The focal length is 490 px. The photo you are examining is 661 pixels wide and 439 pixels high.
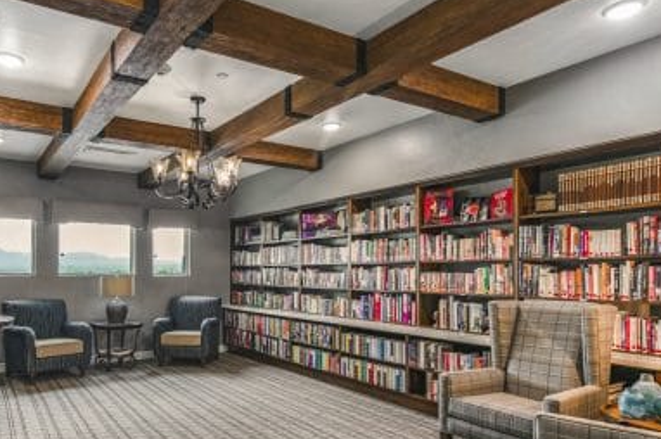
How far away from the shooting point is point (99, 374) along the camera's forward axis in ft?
17.0

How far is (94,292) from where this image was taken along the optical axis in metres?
5.98

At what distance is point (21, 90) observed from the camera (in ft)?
11.8

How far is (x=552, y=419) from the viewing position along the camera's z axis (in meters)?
2.27

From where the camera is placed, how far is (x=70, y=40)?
288cm

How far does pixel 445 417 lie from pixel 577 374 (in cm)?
79

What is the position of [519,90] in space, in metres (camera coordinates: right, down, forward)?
(1.36, -0.94, 4.08)

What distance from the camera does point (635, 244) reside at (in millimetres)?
3484

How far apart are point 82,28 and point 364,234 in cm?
341

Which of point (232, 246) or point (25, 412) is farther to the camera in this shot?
point (232, 246)

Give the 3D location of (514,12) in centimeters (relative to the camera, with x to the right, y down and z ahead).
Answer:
(82, -95, 257)

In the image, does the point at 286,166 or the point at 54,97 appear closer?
the point at 54,97

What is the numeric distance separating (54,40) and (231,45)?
1.18 m

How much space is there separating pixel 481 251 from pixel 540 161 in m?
0.82

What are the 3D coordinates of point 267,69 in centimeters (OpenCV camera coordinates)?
(-48, -104, 353)

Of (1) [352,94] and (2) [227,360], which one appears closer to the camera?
(1) [352,94]

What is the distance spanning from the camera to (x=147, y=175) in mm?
6212

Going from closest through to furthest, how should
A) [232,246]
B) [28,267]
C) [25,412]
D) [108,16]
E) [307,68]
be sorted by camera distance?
[108,16] → [307,68] → [25,412] → [28,267] → [232,246]

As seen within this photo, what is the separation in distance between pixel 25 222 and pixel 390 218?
14.8 feet

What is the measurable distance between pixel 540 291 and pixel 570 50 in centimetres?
165

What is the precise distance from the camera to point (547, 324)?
10.7 feet

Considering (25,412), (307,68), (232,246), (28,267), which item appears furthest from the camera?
(232,246)

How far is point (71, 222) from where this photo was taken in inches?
231
